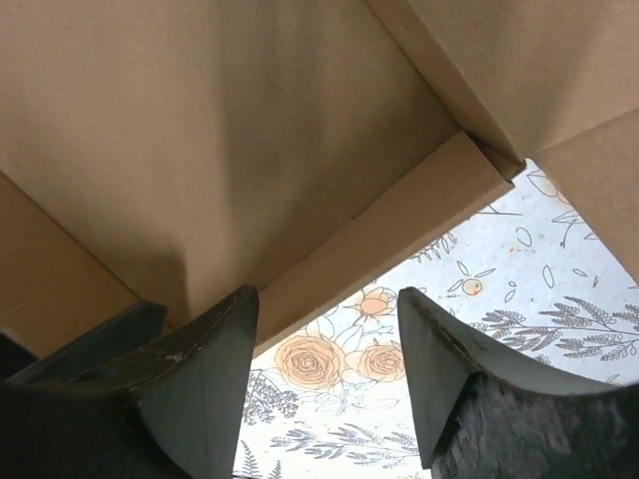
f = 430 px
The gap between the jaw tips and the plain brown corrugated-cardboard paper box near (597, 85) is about 9.8 centimeters.
